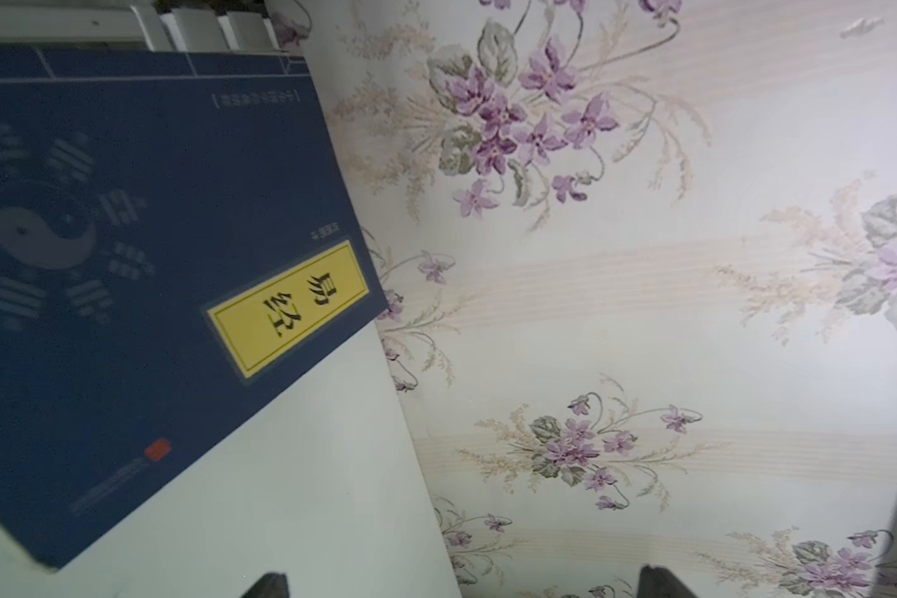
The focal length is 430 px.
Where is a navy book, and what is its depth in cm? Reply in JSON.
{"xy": [119, 262], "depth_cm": 14.8}
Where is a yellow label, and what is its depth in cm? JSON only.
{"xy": [296, 301], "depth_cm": 21.0}
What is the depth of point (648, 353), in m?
0.280
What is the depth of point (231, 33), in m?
0.209
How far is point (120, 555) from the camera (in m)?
0.160
